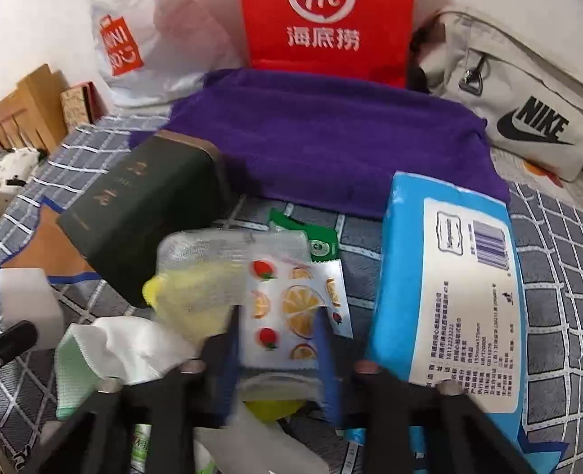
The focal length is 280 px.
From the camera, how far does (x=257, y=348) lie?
0.111 meters

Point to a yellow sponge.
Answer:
(193, 297)

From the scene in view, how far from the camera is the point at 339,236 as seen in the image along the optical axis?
0.683ft

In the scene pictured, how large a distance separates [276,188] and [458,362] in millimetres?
176

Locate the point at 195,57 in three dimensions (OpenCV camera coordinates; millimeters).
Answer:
(-131, -254, 313)

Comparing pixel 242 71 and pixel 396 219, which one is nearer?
pixel 396 219

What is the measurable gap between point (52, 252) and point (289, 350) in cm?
26.3

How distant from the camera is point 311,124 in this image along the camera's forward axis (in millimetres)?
301

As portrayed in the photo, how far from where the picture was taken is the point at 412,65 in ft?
1.012

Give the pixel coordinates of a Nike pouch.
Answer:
(521, 95)

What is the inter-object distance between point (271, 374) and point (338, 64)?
0.364 metres

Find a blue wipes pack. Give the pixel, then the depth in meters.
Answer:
(450, 288), 0.116 meters

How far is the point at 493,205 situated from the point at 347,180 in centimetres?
10.8

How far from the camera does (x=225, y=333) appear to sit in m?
0.097

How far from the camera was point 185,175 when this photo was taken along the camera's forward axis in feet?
0.567

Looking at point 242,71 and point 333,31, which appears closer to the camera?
point 333,31

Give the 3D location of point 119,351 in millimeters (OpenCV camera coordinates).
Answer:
(-73, 49, 95)

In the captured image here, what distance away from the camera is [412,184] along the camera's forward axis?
0.159 m

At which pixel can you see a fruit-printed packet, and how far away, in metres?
(295, 313), 0.121 metres

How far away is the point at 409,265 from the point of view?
12.6 cm

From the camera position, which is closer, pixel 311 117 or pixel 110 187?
pixel 110 187
